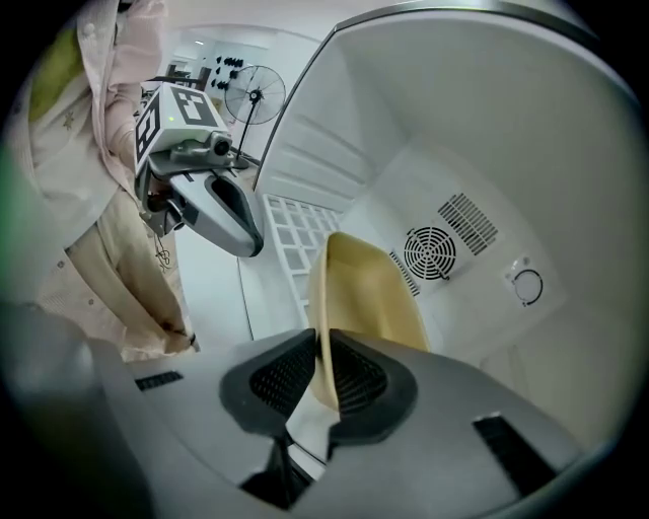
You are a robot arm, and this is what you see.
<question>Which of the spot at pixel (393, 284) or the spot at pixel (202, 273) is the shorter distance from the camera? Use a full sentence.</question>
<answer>From the camera's viewpoint, the closer of the spot at pixel (393, 284) and the spot at pixel (202, 273) is the spot at pixel (393, 284).</answer>
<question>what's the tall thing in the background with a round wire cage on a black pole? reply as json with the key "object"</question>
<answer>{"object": "standing fan"}</answer>
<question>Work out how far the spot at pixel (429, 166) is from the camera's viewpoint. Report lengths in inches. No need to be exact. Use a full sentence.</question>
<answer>The spot at pixel (429, 166) has a depth from the camera of 8 inches.</answer>
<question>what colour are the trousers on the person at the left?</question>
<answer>beige</answer>
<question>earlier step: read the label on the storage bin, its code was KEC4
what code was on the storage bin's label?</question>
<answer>the code on the storage bin's label was KEC4.</answer>
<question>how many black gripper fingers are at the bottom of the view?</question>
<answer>two</answer>
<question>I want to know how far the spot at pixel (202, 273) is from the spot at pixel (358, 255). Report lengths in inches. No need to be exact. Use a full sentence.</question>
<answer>The direct distance between the spot at pixel (202, 273) and the spot at pixel (358, 255) works out to 14 inches.</answer>
